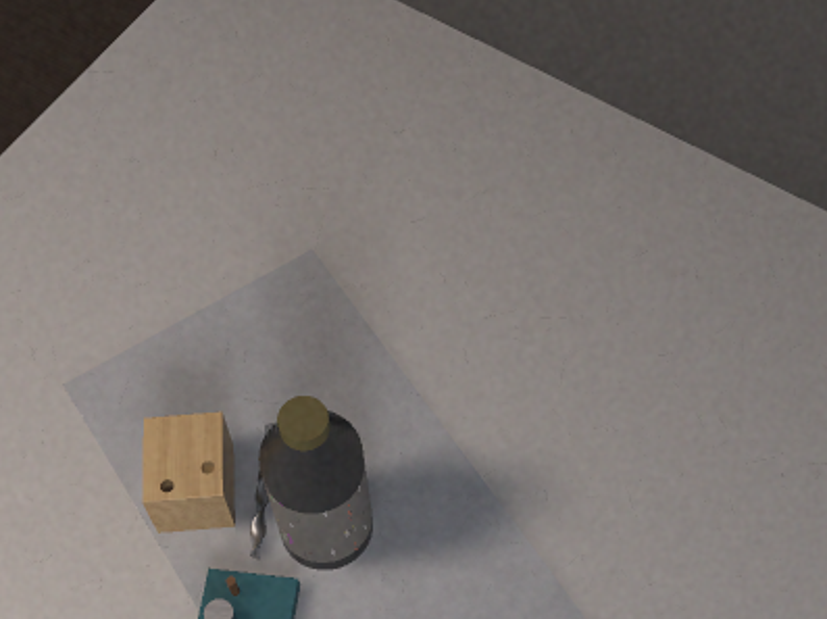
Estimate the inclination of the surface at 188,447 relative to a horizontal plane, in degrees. 0
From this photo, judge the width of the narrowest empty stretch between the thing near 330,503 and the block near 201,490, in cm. 3.1
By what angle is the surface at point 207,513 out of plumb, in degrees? 0
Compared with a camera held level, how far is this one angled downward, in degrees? 59
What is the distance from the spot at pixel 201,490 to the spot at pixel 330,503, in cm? 11.1
